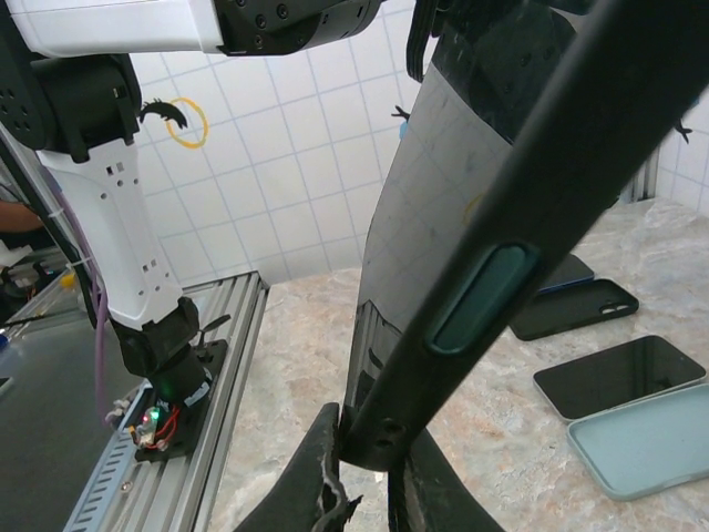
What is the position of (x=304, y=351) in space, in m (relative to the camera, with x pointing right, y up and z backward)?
(-0.075, -0.117, -0.595)

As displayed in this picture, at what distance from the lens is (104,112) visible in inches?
13.36

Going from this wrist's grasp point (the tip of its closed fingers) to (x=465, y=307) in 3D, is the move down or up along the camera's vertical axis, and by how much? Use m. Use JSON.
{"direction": "up", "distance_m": 0.030}

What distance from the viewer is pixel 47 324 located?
34.27 inches

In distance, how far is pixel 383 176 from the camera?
768mm

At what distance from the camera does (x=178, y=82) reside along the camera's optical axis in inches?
26.72

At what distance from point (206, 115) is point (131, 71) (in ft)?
1.232

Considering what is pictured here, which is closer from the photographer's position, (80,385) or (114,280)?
(114,280)

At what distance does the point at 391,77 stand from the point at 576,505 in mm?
618

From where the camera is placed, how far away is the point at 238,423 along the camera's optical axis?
50.4 cm

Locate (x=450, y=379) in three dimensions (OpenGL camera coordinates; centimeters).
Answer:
(1.2, -1.5, -5.9)

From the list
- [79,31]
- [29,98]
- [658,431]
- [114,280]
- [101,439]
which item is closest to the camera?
[79,31]

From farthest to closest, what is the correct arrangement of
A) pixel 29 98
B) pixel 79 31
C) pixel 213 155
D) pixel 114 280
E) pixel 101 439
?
pixel 213 155 → pixel 101 439 → pixel 114 280 → pixel 29 98 → pixel 79 31

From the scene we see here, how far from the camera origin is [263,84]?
0.687 meters

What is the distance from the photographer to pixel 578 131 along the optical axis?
0.037 meters

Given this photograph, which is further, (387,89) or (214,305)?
(214,305)

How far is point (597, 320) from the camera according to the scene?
50.9 centimetres

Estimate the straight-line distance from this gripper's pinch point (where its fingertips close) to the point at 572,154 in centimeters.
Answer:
7.4

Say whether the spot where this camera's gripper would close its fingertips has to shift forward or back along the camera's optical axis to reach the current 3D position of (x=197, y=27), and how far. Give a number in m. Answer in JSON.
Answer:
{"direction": "forward", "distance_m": 0.124}

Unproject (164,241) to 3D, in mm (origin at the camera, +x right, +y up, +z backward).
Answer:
(-361, 48, -804)

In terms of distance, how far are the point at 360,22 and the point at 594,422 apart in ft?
1.266

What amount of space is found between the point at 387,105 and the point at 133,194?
0.449 m

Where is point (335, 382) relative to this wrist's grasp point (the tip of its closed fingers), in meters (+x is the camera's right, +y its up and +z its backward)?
(-0.031, -0.106, -0.432)

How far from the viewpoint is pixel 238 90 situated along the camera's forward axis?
0.689m

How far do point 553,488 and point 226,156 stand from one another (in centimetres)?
65.8

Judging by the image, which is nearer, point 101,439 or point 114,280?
point 114,280

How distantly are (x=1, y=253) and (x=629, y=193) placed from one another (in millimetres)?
1604
